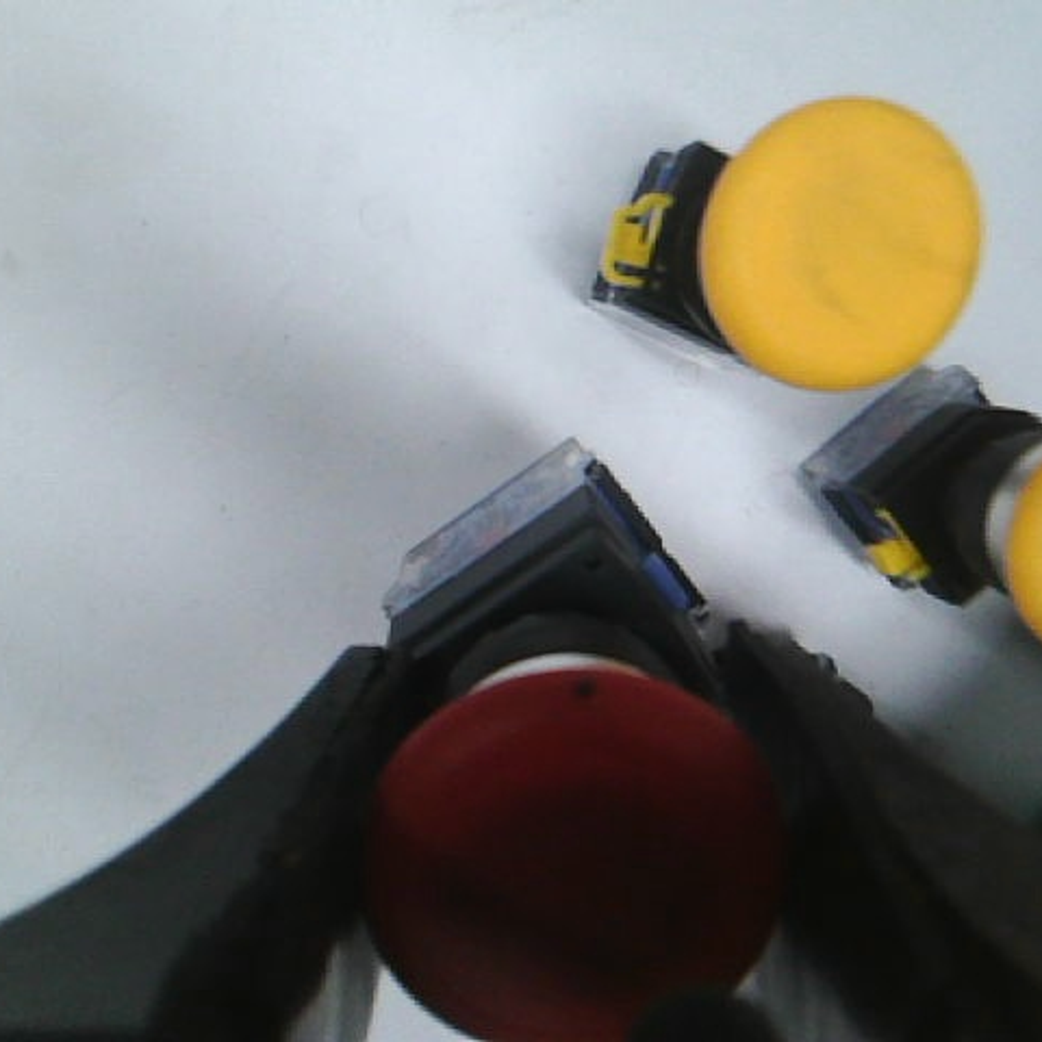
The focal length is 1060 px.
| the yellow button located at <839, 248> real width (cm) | 3.7 |
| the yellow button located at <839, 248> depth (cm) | 13.8 |
